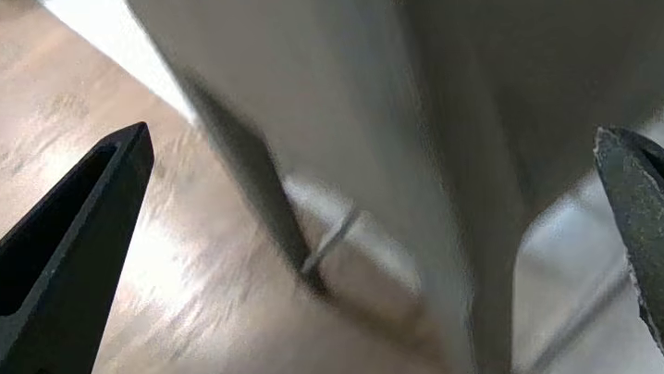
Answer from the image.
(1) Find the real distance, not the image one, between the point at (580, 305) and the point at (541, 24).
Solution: Roughly 22.9 in in a straight line.
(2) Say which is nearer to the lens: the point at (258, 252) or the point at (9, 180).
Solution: The point at (258, 252) is the nearer one.
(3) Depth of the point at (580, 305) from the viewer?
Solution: The camera is 30.8 in from the point at (580, 305).
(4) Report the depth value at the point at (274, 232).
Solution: Maybe 29.6 in.
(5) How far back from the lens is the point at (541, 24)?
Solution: 11.7 in or so.
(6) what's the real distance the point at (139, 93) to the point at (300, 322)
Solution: They're about 26.0 in apart.
